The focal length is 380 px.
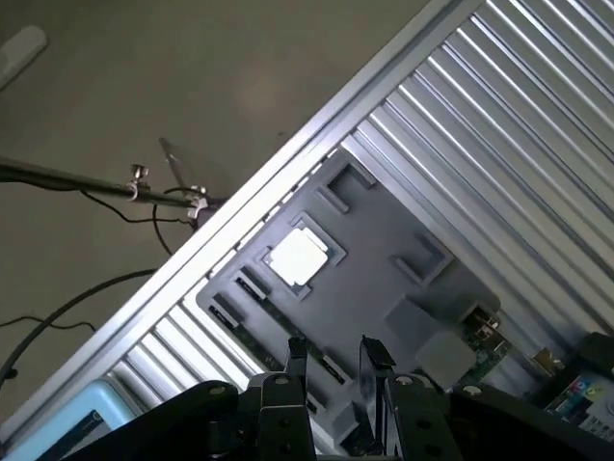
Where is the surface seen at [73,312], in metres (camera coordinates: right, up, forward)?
(-0.754, -0.267, 1.211)

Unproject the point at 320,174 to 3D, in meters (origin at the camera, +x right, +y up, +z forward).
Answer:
(0.013, 0.054, 0.366)

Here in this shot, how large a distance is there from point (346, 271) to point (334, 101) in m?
0.166

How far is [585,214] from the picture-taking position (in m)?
0.364

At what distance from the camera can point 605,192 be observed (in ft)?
1.192

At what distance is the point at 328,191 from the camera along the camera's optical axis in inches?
12.86

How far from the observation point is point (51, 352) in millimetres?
1207

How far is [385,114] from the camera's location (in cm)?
37.3

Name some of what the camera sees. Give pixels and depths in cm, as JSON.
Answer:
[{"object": "thin clamped rod", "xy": [66, 176], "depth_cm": 40.1}]

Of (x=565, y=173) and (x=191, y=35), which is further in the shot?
(x=191, y=35)

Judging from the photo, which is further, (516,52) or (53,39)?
(53,39)

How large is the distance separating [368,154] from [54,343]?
50.74 inches

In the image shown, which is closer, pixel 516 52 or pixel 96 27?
pixel 516 52

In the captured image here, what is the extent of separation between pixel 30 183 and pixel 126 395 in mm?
221

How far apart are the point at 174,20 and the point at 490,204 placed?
126.8cm

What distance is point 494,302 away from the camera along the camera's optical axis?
36.1 cm

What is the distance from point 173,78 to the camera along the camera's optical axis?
49.02 inches

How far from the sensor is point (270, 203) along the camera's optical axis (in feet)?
1.220
